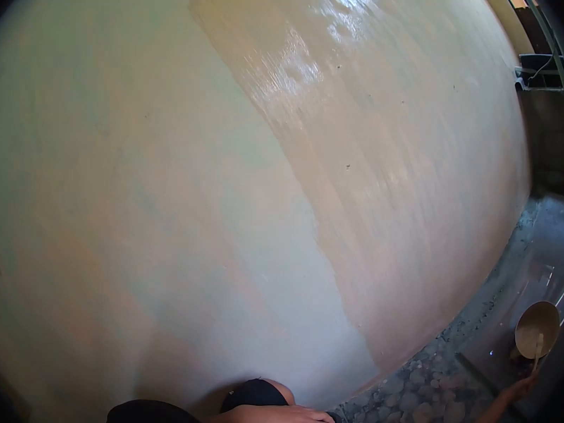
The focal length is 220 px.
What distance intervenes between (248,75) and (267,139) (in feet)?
0.33

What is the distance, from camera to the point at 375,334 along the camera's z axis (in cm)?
42.2

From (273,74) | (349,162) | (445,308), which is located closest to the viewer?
(273,74)

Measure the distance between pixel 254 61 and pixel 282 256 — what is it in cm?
29.6

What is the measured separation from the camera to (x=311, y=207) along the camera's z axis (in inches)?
12.45

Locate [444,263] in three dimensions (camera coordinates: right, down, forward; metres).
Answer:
(0.405, 0.132, 0.418)

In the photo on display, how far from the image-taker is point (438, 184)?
1.184 ft

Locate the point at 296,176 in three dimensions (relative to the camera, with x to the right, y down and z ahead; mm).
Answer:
(21, -49, 303)

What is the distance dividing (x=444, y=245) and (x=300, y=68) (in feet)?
1.59

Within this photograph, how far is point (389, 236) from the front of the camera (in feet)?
1.18

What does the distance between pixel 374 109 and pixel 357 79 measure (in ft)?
0.19

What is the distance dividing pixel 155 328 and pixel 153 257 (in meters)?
0.14

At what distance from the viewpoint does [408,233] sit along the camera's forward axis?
0.37 metres

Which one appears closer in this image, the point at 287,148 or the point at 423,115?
the point at 287,148

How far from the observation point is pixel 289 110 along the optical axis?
28.0 centimetres

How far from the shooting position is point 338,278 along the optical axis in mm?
354

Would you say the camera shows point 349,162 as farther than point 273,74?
Yes

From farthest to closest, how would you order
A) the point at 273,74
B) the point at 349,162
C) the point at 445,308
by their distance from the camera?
the point at 445,308 > the point at 349,162 > the point at 273,74

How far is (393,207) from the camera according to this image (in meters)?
0.35

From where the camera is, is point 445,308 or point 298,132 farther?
point 445,308

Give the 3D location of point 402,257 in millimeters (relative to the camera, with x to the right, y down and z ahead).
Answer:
(241, 93, 377)

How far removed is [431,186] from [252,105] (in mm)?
362

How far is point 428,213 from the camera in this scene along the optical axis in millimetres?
368
